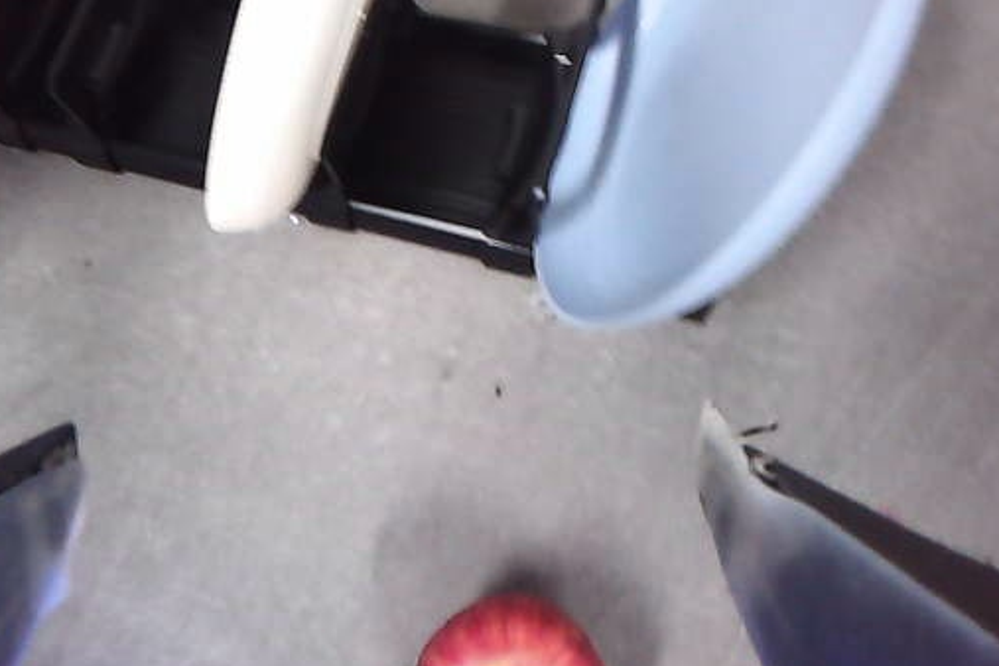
For the TCP to aim directly at the apple, the required in-plane correction is 3.8 cm to the right and 15.4 cm down.
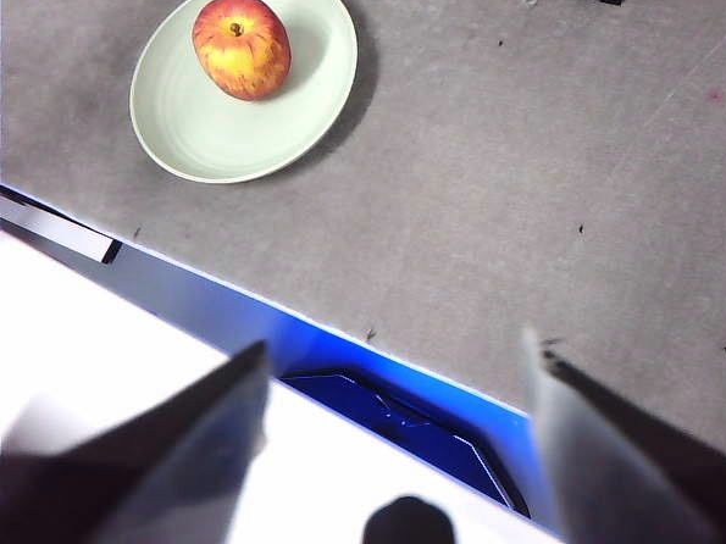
For the TCP to aim directly at the apple, the required in-plane correction is 11.7 cm to the left and 7.1 cm up.
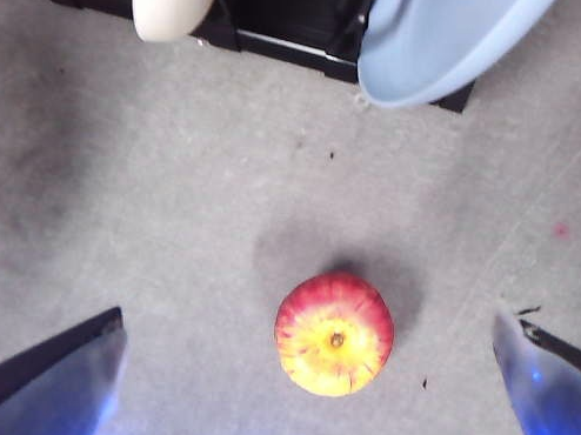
For the TCP to aim directly at the apple, the required in-plane correction is 1.1 cm to the right and 9.0 cm down.
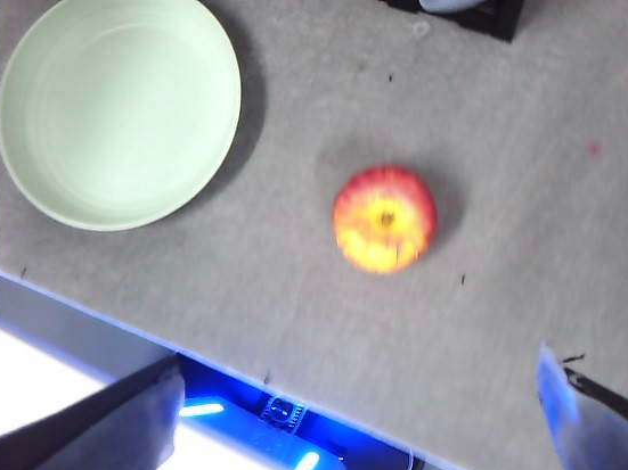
For the TCP to aim directly at the green plate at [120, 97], the required in-plane correction is 19.8 cm to the left and 5.3 cm up.
